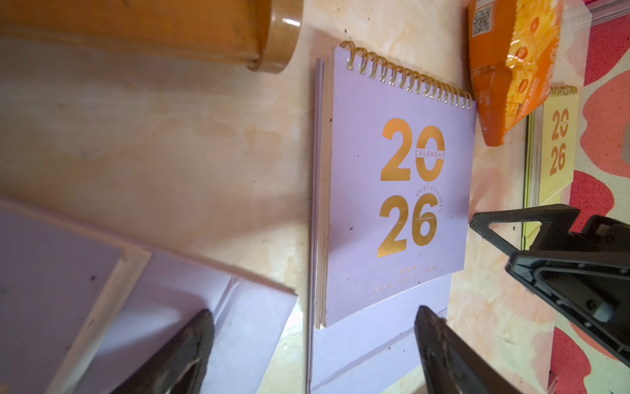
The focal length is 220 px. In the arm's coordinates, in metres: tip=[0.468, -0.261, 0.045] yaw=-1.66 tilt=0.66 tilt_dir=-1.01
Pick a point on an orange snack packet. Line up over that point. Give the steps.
Orange snack packet: at (513, 28)
Going straight down, the gripper lands at: (283, 288)
Gap right in the image ≈ 0.151 m
Gap up in the image ≈ 0.149 m
Image right, in the arm's axes = (cos(yaw), sin(yaw)) = (cos(-1.66), sin(-1.66)) = (-0.089, -0.996)
Image up, in the arm's axes = (-sin(yaw), cos(yaw)) = (0.996, -0.089)
Move = gap right × image right + gap up × image up = 0.151 × (-0.089, -0.996) + 0.149 × (0.996, -0.089) = (0.135, -0.164) m
Target = tip + move = (0.468, -0.261) + (0.135, -0.164) = (0.603, -0.425) m
Length of the move = √(0.135² + (-0.164)²) = 0.212 m
Lined up before the move (within 0.02 m)? 0.212 ≥ 0.02, so no
